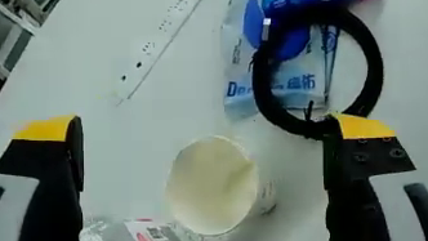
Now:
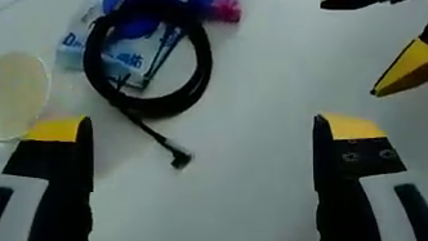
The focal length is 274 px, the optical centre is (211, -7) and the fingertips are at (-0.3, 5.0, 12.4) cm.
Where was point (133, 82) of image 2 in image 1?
[317, 105]
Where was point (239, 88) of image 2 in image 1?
[412, 62]
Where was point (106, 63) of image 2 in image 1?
[281, 98]
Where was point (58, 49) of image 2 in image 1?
[225, 104]
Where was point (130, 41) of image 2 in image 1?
[292, 62]
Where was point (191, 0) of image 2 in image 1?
out of view
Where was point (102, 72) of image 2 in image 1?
[282, 109]
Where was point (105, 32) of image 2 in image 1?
[266, 67]
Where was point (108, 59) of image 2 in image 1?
[281, 93]
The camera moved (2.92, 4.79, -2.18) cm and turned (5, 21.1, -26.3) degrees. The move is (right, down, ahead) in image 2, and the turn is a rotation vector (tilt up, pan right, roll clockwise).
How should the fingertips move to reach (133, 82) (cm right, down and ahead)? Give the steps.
In image 1: (317, 105)
Lens distortion: too large to triangulate
Depth by eye ≈ 23.7 cm
Right of the camera ≈ -7.2 cm
Down from the camera ≈ 8.3 cm
From the fingertips = (right, down, depth) - fingertips = (-7.2, 8.3, 23.7) - (-0.3, 5.0, 12.4) = (-6.9, 3.3, 11.3) cm
Is that point where the fingertips would close? no
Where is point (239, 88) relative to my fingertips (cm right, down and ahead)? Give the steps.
In image 1: (412, 62)
Lens distortion: too large to triangulate
Depth by eye ≈ 25.2 cm
Right of the camera ≈ 2.7 cm
Down from the camera ≈ 9.2 cm
From the fingertips = (right, down, depth) - fingertips = (2.7, 9.2, 25.2) - (-0.3, 5.0, 12.4) = (3.0, 4.2, 12.8) cm
Is that point where the fingertips would close? no
